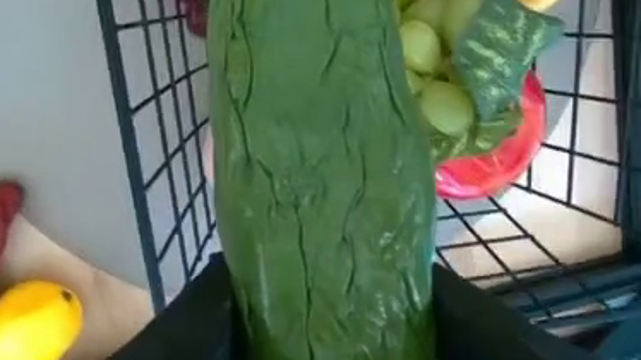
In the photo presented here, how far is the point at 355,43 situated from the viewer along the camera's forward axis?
0.305 feet

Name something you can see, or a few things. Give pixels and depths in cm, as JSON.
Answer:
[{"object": "long green cucumber", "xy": [326, 204], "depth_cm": 8.6}]

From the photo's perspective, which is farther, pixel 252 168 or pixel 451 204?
pixel 451 204

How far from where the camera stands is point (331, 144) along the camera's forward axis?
0.290 ft

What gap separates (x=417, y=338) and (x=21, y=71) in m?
0.28

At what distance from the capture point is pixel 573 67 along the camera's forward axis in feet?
1.14

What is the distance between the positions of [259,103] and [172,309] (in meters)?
0.04

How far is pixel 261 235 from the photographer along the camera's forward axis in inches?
3.30

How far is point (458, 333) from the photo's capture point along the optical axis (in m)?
0.07

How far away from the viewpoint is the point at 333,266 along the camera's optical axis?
3.26 inches

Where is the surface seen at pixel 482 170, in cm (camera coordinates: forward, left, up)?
(27.7, -7.6, 0.4)

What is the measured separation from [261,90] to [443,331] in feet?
0.15

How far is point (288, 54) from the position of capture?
0.09 metres

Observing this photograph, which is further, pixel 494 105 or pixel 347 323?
pixel 494 105

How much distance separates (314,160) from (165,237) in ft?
0.84

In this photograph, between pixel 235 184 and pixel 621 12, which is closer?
pixel 235 184

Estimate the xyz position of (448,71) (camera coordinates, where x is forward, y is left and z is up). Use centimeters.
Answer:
(22.3, -4.8, 4.2)

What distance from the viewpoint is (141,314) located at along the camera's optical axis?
336 millimetres
